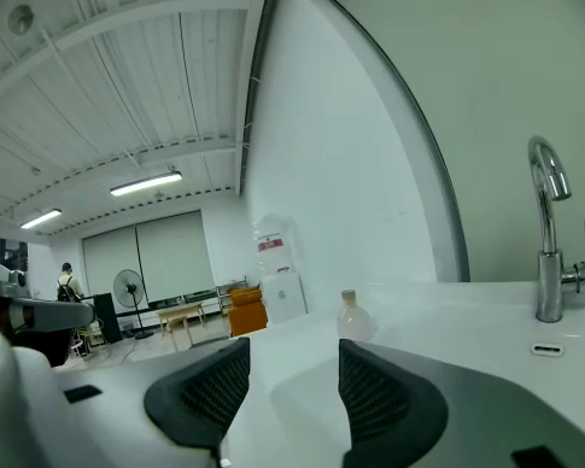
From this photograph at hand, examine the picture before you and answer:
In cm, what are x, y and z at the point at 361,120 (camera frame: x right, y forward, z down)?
(22.9, 54.5, -38.5)

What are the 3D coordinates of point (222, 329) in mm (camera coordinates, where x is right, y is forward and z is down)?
(-1230, 2807, 1667)

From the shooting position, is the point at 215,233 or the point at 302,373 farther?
the point at 215,233

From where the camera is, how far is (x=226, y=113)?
2.126 m

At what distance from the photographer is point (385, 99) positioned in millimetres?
451

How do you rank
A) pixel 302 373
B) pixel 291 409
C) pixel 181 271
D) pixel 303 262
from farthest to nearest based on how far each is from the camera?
pixel 181 271 > pixel 303 262 > pixel 302 373 > pixel 291 409

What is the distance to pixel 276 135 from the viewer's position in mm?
1387

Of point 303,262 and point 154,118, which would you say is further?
point 154,118

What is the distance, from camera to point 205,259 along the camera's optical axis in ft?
13.186

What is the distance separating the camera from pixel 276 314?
1270 millimetres

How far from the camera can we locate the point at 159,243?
376.8 centimetres

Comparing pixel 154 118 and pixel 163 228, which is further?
pixel 163 228

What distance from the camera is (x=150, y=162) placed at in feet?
7.245

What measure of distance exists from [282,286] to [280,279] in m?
0.057

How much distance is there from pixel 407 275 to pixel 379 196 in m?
0.255

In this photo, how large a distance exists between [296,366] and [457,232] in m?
0.550

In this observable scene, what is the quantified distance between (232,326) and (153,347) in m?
1.844

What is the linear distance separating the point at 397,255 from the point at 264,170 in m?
1.770

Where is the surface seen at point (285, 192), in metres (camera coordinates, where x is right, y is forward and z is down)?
(-0.056, 1.418, -0.328)

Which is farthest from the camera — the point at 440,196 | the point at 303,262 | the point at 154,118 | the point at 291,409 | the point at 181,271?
the point at 181,271

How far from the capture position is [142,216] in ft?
12.115

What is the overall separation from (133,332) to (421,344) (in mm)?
4962

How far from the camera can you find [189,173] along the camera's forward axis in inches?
126.24
